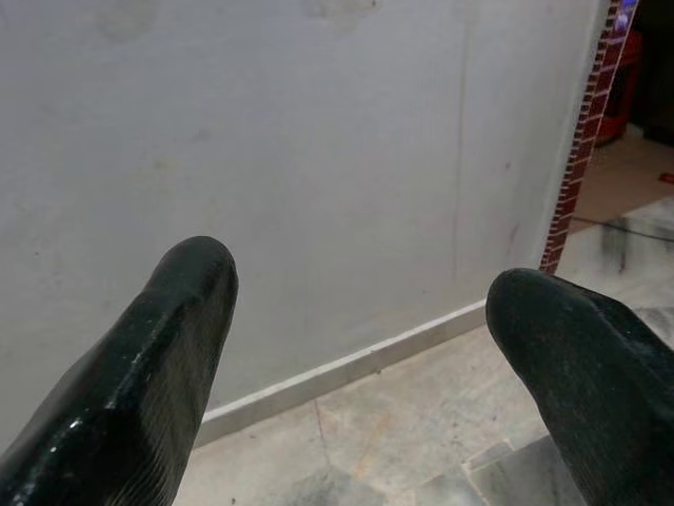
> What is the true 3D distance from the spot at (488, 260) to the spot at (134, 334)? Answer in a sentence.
The vector from the spot at (488, 260) to the spot at (134, 334) has a length of 1.081 metres.
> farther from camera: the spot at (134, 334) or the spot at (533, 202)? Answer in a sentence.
Between the spot at (134, 334) and the spot at (533, 202), the greater distance from the camera belongs to the spot at (533, 202).
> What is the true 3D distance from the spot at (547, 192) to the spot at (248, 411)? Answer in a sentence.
The vector from the spot at (547, 192) to the spot at (248, 411) has a length of 0.869 metres.
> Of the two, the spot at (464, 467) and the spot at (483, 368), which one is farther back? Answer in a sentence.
Looking at the spot at (464, 467) and the spot at (483, 368), the one further back is the spot at (483, 368).
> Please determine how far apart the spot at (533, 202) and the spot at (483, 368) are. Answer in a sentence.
Going straight from the spot at (533, 202) to the spot at (483, 368) covers 0.427 metres.
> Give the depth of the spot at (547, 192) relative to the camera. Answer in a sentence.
From the look of it, the spot at (547, 192) is 1.022 metres from the camera.
